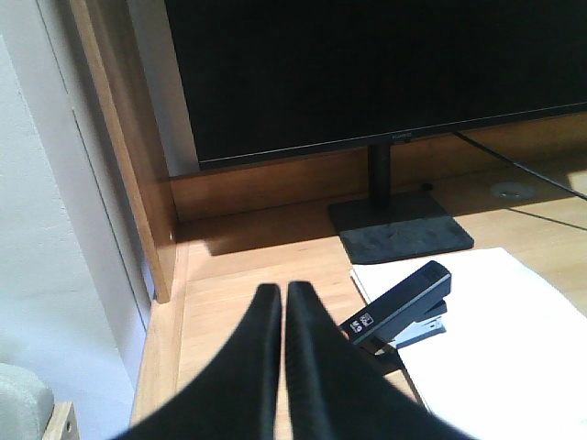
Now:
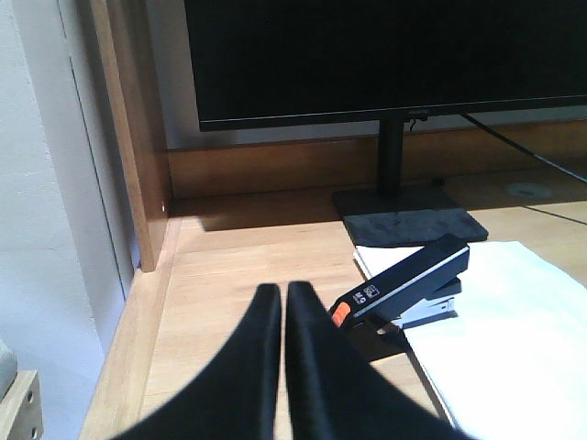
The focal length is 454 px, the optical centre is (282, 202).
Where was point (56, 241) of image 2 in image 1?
[77, 284]
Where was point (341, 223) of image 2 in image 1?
[338, 238]
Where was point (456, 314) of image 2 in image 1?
[445, 330]
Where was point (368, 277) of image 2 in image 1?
[365, 297]
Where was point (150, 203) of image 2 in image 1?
[160, 240]
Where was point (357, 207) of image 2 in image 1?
[351, 221]
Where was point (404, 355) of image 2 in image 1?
[400, 372]
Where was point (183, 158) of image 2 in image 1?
[185, 184]
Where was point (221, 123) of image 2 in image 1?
[219, 161]
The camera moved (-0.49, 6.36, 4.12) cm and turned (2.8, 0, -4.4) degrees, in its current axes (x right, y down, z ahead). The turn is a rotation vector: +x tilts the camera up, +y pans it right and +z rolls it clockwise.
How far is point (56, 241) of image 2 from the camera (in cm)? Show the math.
Same point in image 1: (77, 284)
Lens distortion: small
With the camera's turn undone = (77, 284) rotated by (-2.8, 0, 4.4) degrees = (69, 291)
Shift in y = 291 − 241 = 50 px
Pixels from centre = 291 − 202 = 89 px
Depth = (focal length × move down − pixels from centre × move ahead) / shift = (454 × 6.36 − 89 × 4.12) / 50 = (2887.44 − 366.68) / 50 = 2520.76 / 50 = 50.4 cm
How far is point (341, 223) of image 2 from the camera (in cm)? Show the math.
Same point in image 1: (338, 238)
Lens distortion: small
With the camera's turn undone = (338, 238) rotated by (-2.8, 0, 4.4) degrees = (335, 265)
Shift in y = 265 − 223 = 42 px
Pixels from centre = 265 − 202 = 63 px
Depth = (focal length × move down − pixels from centre × move ahead) / shift = (454 × 6.36 − 63 × 4.12) / 42 = (2887.44 − 259.56) / 42 = 2627.88 / 42 = 62.6 cm
